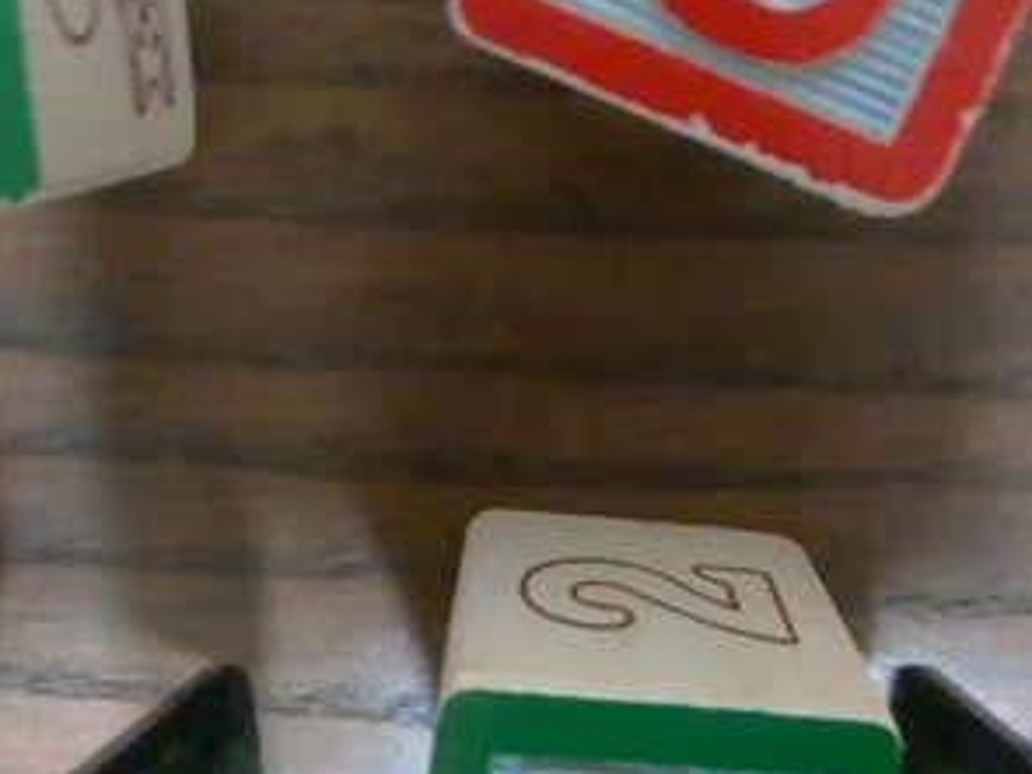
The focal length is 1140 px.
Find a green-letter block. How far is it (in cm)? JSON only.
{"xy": [669, 744], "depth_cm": 7.2}
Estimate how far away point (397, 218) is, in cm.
9.7
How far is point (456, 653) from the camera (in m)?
0.08
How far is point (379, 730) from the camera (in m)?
0.11
